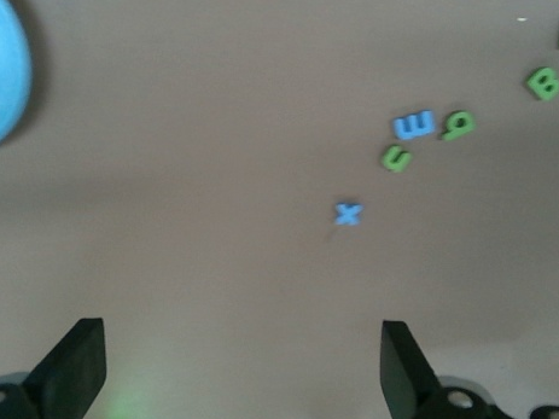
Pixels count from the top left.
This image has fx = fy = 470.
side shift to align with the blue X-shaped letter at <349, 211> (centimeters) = right: 9.4
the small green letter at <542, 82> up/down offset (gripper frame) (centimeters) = up: 12.3
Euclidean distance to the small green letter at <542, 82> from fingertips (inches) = 17.5
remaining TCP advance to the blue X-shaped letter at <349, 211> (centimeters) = 34.5
